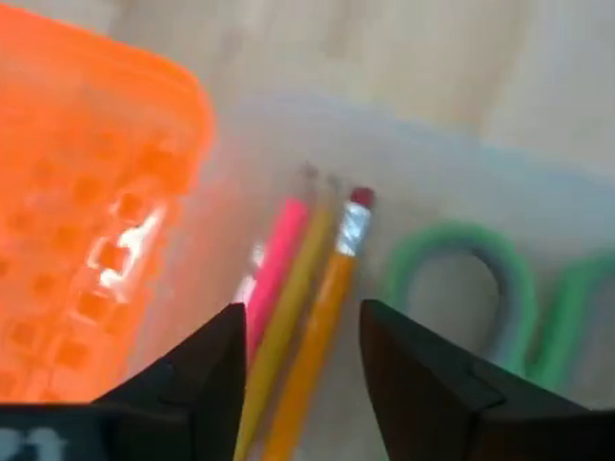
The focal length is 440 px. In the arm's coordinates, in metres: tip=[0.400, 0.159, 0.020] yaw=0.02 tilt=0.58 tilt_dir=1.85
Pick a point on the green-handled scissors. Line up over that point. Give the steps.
Green-handled scissors: at (520, 299)
Spot straight below the gripper: (313, 325)
Error right in the picture ≈ 0.056 m
Error up in the picture ≈ 0.006 m
Picture right, in the arm's axes = (cos(yaw), sin(yaw)) = (cos(0.02), sin(0.02)) = (1.000, 0.020)
Picture up, in the arm's axes = (-sin(yaw), cos(yaw)) = (-0.020, 1.000)
Move = error right * picture right + error up * picture up = 0.056 * (1.000, 0.020) + 0.006 * (-0.020, 1.000) = (0.056, 0.007) m
Goal = tip + move = (0.400, 0.159) + (0.056, 0.007) = (0.456, 0.166) m
Length of the move = sqrt(0.056^2 + 0.007^2) = 0.056 m
Already lined up (within 0.02 m)? 0.056 >= 0.02, so no
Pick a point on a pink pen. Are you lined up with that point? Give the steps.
Pink pen: at (275, 275)
Spot straight below the gripper: (313, 325)
Error right in the picture ≈ -0.011 m
Error up in the picture ≈ 0.014 m
Picture right, in the arm's axes = (cos(yaw), sin(yaw)) = (cos(0.02), sin(0.02)) = (1.000, 0.020)
Picture up, in the arm's axes = (-sin(yaw), cos(yaw)) = (-0.020, 1.000)
Move = error right * picture right + error up * picture up = -0.011 * (1.000, 0.020) + 0.014 * (-0.020, 1.000) = (-0.011, 0.014) m
Goal = tip + move = (0.400, 0.159) + (-0.011, 0.014) = (0.389, 0.173) m
Length of the move = sqrt((-0.011)^2 + 0.014^2) = 0.018 m
Lined up (within 0.02 m)? 0.018 < 0.02, so yes
